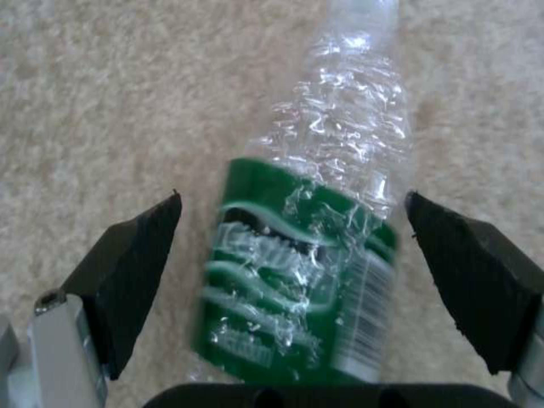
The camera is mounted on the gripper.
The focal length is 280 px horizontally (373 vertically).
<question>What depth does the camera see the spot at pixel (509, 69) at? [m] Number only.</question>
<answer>0.161</answer>
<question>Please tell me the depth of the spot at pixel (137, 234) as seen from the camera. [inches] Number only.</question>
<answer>3.5</answer>
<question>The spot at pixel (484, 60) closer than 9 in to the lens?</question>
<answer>Yep</answer>
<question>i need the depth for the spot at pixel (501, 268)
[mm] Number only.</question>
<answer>77</answer>
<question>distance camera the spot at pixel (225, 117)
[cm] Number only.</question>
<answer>15.7</answer>
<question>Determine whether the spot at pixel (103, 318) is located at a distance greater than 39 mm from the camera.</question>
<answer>Yep</answer>
